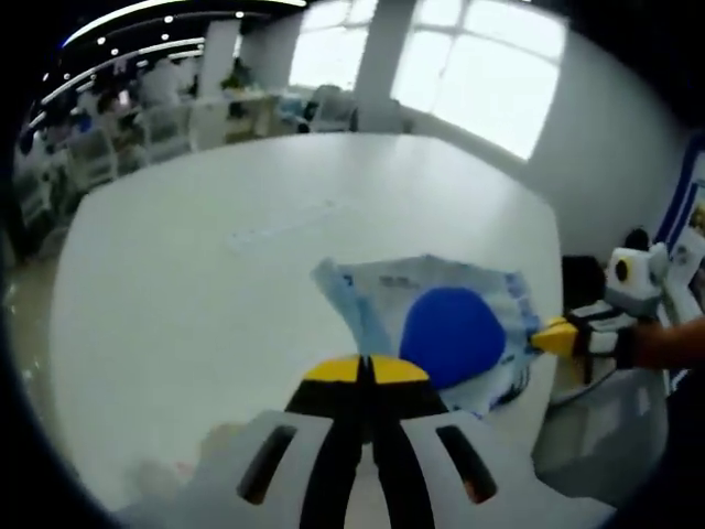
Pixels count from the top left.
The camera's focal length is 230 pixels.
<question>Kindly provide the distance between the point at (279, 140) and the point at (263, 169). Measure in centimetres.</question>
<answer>approx. 32.1 centimetres</answer>
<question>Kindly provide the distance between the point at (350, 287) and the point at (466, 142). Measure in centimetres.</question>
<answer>approx. 251.1 centimetres</answer>
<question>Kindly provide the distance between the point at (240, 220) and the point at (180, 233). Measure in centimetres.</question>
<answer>approx. 13.0 centimetres</answer>
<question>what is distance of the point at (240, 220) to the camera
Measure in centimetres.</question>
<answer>approx. 41.0 centimetres</answer>
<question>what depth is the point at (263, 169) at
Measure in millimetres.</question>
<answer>approx. 599 millimetres</answer>
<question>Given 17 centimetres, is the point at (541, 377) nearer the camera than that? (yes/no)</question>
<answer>no</answer>
